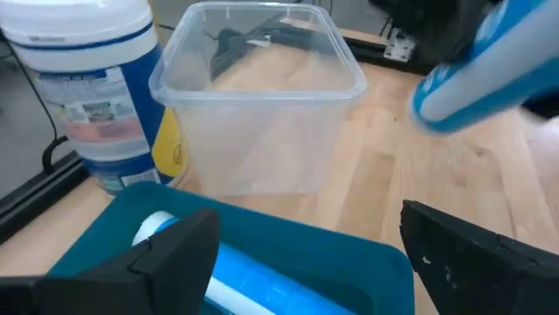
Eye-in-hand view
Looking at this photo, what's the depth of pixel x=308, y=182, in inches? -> Looks like 13.1 inches.
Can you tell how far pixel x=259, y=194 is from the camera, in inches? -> Looks like 13.5 inches.
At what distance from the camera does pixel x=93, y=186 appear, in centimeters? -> Estimated at 34.7 centimeters.
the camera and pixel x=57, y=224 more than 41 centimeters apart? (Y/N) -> N
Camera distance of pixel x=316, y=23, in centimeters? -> 39.4 centimeters, roughly.
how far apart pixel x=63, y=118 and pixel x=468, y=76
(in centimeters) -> Approximately 31.1 centimeters.
